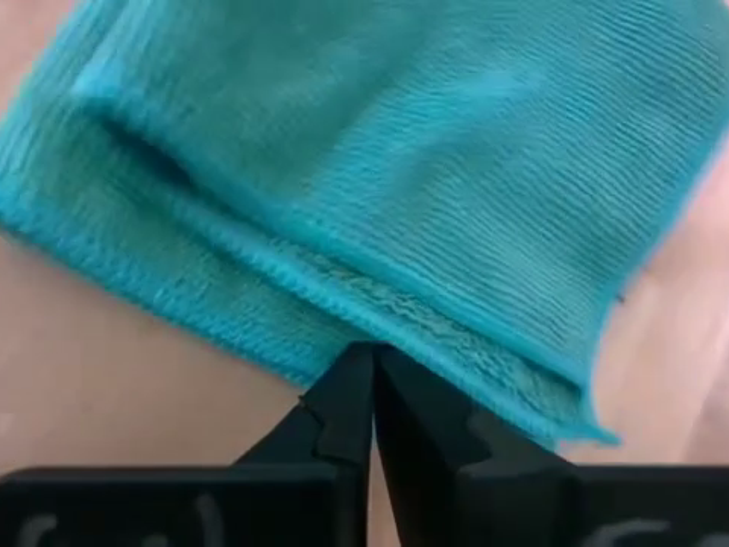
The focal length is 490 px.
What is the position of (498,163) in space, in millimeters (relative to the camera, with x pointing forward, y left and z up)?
(117, -31, 26)

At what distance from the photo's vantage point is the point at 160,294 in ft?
0.287

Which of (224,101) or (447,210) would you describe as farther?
(447,210)

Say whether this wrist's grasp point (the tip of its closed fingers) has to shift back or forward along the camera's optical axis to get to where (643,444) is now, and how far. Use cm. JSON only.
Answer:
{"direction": "forward", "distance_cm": 6.1}

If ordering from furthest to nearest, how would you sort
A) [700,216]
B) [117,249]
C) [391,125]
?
1. [700,216]
2. [391,125]
3. [117,249]

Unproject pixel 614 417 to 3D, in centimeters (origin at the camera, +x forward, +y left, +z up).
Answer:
(16.3, -8.0, -4.6)

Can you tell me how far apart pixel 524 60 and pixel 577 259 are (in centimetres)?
5.0

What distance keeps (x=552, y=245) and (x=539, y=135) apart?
2.6 centimetres

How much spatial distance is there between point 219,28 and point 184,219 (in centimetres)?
3.5

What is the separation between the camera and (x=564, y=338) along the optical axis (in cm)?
12.2

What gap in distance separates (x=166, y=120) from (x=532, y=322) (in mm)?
90

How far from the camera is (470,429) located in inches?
2.67

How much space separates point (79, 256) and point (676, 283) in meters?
0.188

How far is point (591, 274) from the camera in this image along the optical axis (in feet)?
0.421

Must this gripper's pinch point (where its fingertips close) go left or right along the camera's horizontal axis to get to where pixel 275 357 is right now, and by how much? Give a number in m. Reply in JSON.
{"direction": "left", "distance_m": 0.020}

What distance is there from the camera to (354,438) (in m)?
0.064

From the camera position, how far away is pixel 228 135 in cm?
8.9

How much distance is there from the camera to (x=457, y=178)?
4.42 inches

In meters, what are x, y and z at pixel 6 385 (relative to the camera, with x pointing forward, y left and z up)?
(0.079, 0.061, -0.019)

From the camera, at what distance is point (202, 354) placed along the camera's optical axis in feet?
0.315

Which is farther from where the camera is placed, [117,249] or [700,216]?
[700,216]

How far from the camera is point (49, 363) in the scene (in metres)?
0.082

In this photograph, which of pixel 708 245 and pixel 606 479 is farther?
pixel 708 245

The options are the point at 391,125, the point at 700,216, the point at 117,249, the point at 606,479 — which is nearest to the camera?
the point at 606,479

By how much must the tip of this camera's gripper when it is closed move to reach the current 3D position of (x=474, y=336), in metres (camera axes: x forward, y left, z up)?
(0.005, -0.023, 0.006)

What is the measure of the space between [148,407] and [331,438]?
0.046m

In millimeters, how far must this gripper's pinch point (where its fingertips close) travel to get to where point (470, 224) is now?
38
